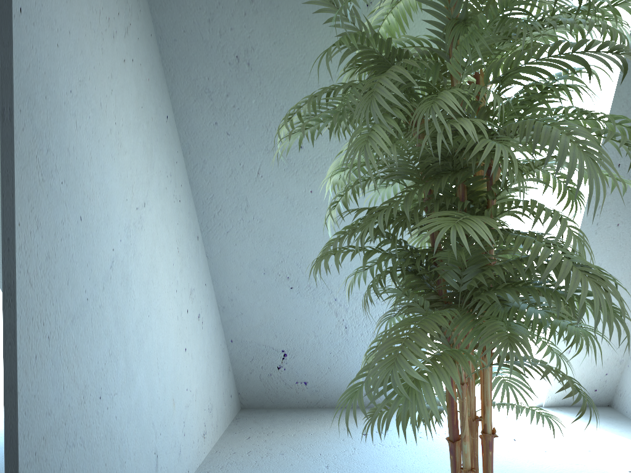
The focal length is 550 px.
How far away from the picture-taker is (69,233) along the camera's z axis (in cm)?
143

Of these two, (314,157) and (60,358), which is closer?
(60,358)

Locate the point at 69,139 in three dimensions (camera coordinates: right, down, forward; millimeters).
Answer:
(-651, -257, 1445)

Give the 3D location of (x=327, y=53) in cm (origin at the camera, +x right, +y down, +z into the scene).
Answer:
(3, -46, 137)

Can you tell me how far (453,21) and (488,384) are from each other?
95cm

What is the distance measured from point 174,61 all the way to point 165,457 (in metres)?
1.54

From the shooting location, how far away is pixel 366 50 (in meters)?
1.59

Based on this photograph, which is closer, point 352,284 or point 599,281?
point 599,281

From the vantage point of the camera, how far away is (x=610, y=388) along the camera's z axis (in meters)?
3.16

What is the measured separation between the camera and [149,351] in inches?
76.9

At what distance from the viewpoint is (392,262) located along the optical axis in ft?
5.20

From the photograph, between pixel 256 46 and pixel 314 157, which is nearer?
pixel 256 46

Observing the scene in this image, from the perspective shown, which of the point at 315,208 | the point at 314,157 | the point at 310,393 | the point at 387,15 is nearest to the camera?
the point at 387,15

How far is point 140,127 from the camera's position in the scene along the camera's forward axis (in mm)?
1933

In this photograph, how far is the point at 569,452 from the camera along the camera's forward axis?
2.54 m

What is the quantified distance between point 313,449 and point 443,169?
1.76 m

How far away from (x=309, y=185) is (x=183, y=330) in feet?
2.76

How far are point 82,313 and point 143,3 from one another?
3.85ft

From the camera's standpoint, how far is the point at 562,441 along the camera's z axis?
269cm

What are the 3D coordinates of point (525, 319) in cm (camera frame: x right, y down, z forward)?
(48, 19, 125)

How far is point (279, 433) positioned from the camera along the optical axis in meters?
2.91

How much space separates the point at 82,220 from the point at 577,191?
1.23 meters

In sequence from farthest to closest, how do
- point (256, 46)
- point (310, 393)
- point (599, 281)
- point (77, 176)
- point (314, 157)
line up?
point (310, 393), point (314, 157), point (256, 46), point (77, 176), point (599, 281)
